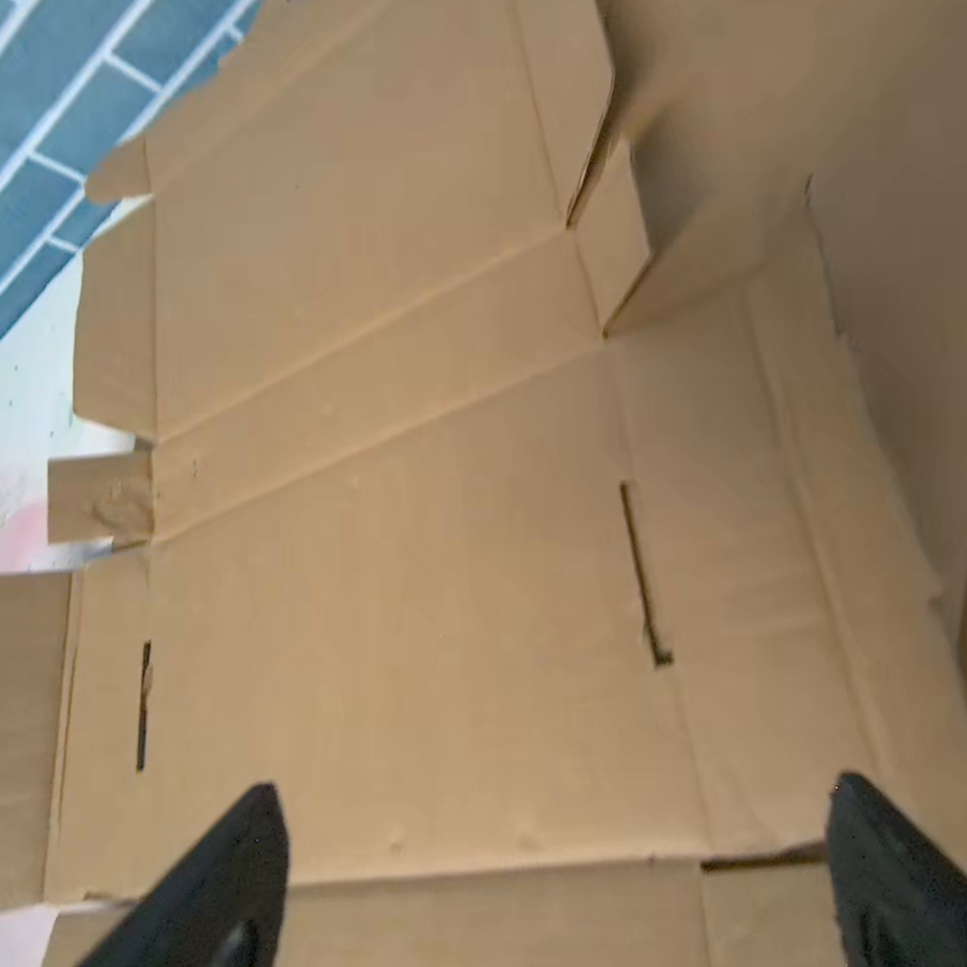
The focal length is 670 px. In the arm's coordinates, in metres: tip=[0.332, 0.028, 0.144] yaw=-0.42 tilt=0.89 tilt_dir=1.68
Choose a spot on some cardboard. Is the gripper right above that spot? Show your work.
Cardboard: pixel (672, 395)
Going straight down, the gripper lands at: (762, 715)
Gap right in the image ~ -0.021 m
Gap up in the image ~ 0.096 m
Image right, in the arm's axes = (cos(yaw), sin(yaw)) = (cos(-0.42), sin(-0.42)) = (0.913, -0.408)
Image up, in the arm's axes = (-sin(yaw), cos(yaw)) = (0.408, 0.913)
Move = gap right * image right + gap up * image up = -0.021 * (0.913, -0.408) + 0.096 * (0.408, 0.913) = (0.020, 0.096) m
New position = tip + move = (0.332, 0.028) + (0.020, 0.096) = (0.352, 0.124) m
Length of the move = sqrt(0.020**2 + 0.096**2) = 0.098 m
Lined up (within 0.02 m)? 0.098 >= 0.02, so no
